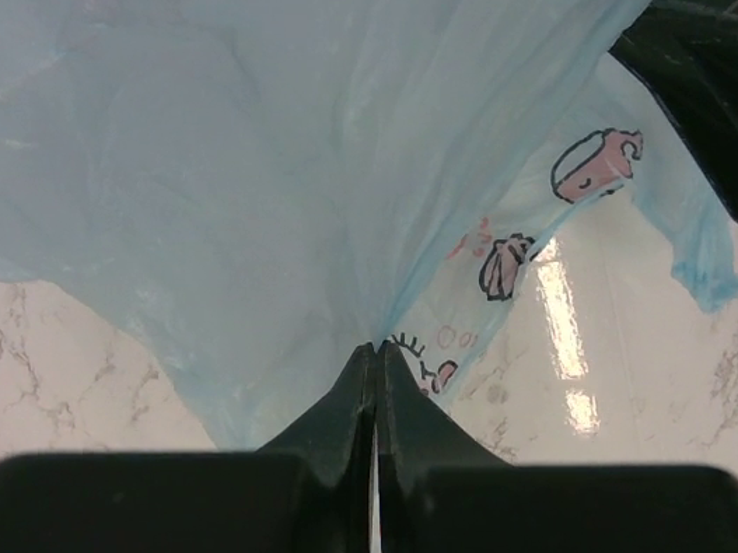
Query: How far does pixel (517, 198) lie from the point of view of this shot? Round it.
Result: Roughly 31 centimetres from the viewpoint.
Query: Tell me the distance from the viewpoint to pixel (500, 352). Round it.
Result: Somewhere near 33 centimetres.
Query: Compute the depth of pixel (136, 361) in camera coordinates. Round it.
Result: It's roughly 34 centimetres from the lens.
Query: is pixel (359, 219) further away than 13 centimetres from cam
Result: yes
Query: For this image, determine the depth of pixel (16, 321). Round it.
Result: Pixel (16, 321) sits about 34 centimetres away.
Query: Range to pixel (252, 429)? Round it.
Result: That's 33 centimetres.
Query: I need the actual distance from pixel (136, 361) to pixel (16, 321), not the on-screen one. Round it.
Result: Just about 8 centimetres.
Query: Along the viewing direction, how far away is pixel (539, 214)? Round it.
Result: I'd estimate 31 centimetres.
